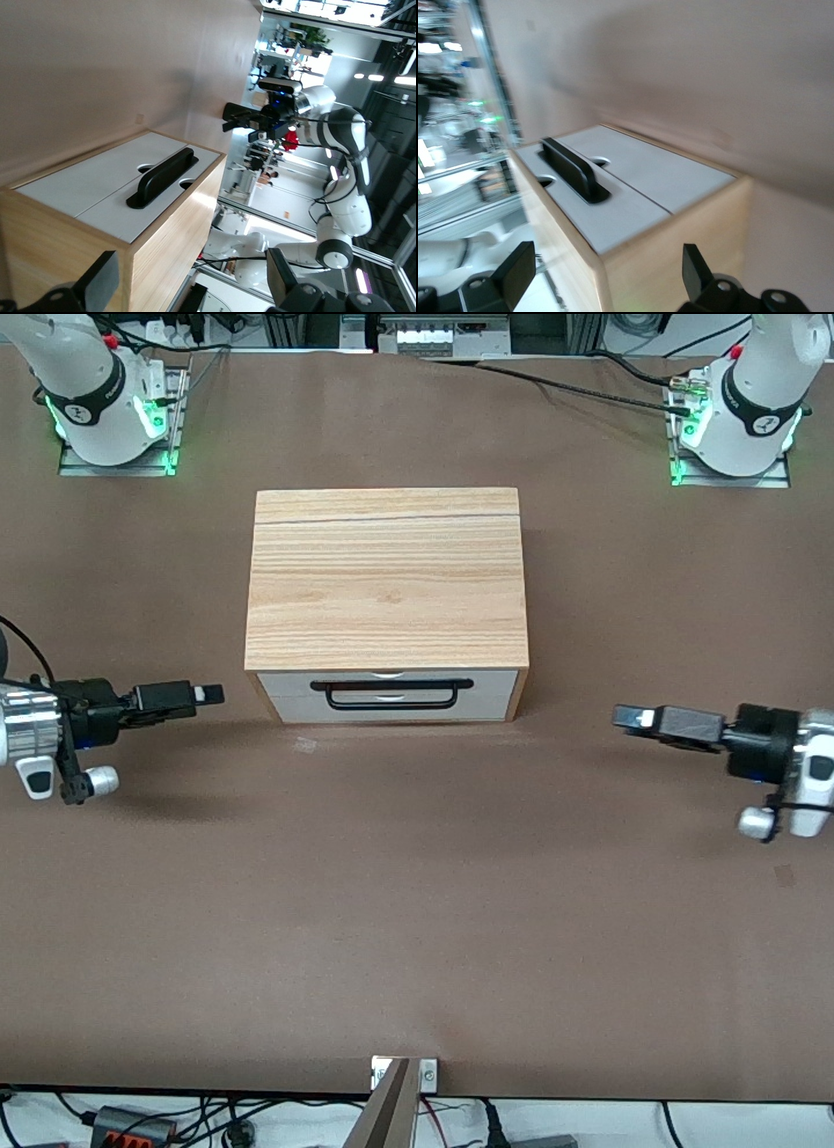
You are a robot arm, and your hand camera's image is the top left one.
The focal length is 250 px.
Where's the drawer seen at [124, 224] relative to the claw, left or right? Left, as far as I can tell.
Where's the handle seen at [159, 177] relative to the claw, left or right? Left, as far as I can tell.
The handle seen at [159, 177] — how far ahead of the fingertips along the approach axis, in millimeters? The handle seen at [159, 177] is 211 millimeters ahead.
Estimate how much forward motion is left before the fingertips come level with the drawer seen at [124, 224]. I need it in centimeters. About 14.0 centimeters.
